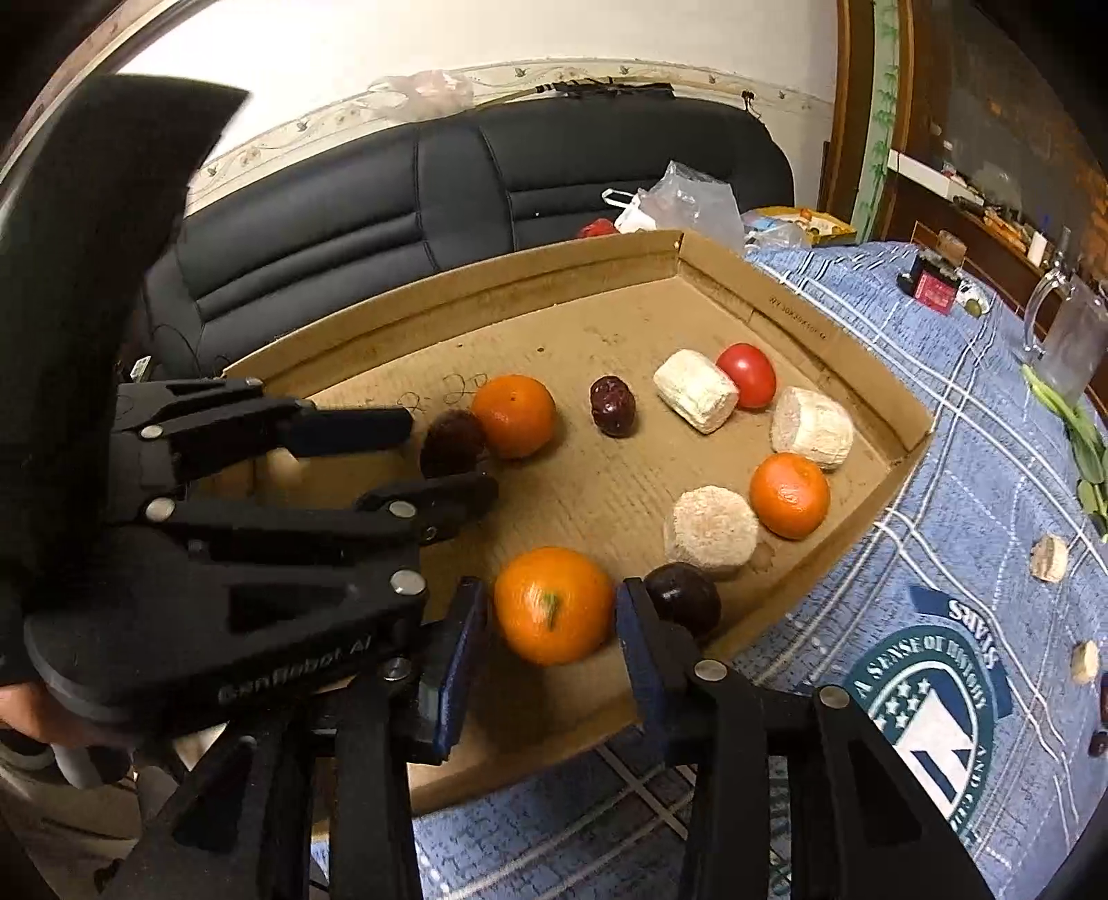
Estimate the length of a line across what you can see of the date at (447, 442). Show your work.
Actual span ≈ 2.3 cm
Edge pixels: (421, 444), (484, 441)
Span in pixels = √((484 − 421)² + (444 − 441)²) = 63 px
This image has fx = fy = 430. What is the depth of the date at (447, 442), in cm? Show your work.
Depth = focal length × actual span ÷ span in pixels = 430 × 2.3 ÷ 63 = 15.7 cm
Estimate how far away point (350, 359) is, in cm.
20.0
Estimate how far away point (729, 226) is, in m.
0.595
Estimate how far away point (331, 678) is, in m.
0.066
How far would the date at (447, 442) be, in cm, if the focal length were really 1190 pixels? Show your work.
Depth = focal length × actual span ÷ span in pixels = 1190 × 2.3 ÷ 63 = 43.4 cm
